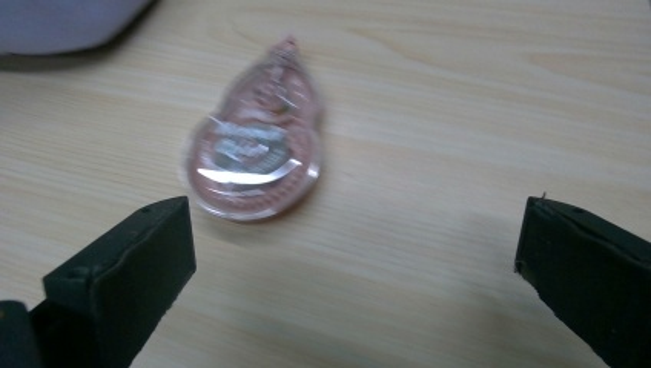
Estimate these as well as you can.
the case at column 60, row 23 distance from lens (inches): 6
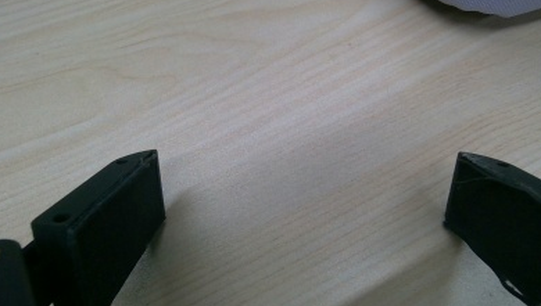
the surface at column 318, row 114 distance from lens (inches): 5
